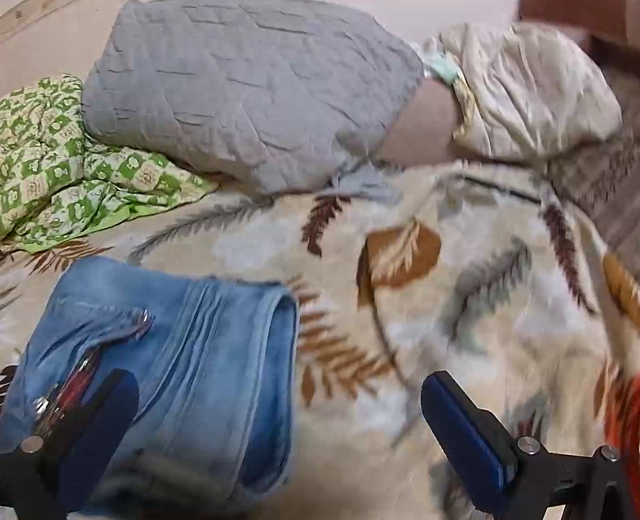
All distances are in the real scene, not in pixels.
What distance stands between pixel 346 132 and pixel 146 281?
13.42 inches

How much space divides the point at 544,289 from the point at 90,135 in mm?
733

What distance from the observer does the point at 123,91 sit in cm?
45.9

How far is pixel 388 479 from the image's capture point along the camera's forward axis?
18.7cm

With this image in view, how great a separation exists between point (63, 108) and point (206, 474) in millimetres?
655

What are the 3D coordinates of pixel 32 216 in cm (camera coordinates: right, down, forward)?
(-46.7, -7.8, 40.9)

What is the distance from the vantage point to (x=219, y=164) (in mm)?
473

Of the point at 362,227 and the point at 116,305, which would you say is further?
the point at 362,227

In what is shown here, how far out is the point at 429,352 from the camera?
0.819 ft

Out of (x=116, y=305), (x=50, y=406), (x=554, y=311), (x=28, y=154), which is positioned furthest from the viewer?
(x=28, y=154)

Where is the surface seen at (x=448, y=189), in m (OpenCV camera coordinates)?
(0.206, -0.111, 0.507)

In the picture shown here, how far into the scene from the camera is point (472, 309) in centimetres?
30.7

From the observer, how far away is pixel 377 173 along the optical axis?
0.549 m

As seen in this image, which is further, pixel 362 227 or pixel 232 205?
pixel 232 205

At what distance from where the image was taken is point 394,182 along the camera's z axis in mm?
524

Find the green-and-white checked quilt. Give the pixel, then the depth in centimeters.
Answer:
[39, 174], 39.3 centimeters

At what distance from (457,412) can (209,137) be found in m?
0.461

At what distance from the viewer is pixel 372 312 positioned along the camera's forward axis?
1.037 ft
